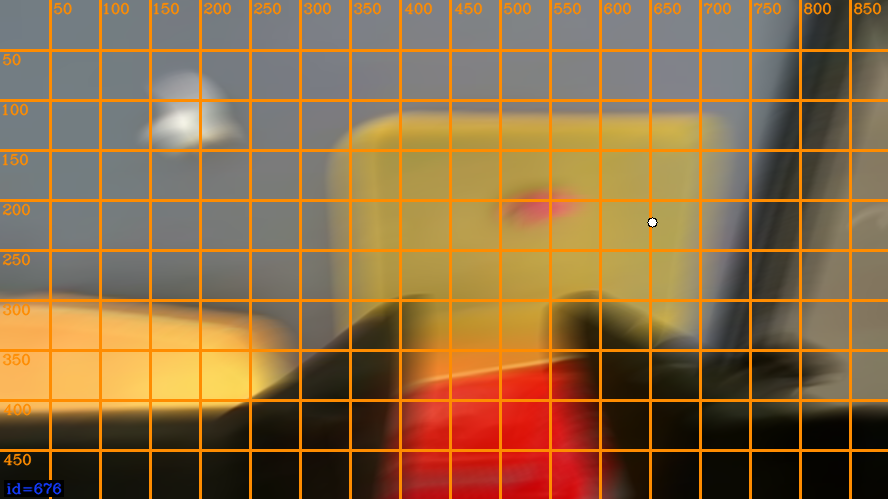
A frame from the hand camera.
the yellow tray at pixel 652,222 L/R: right
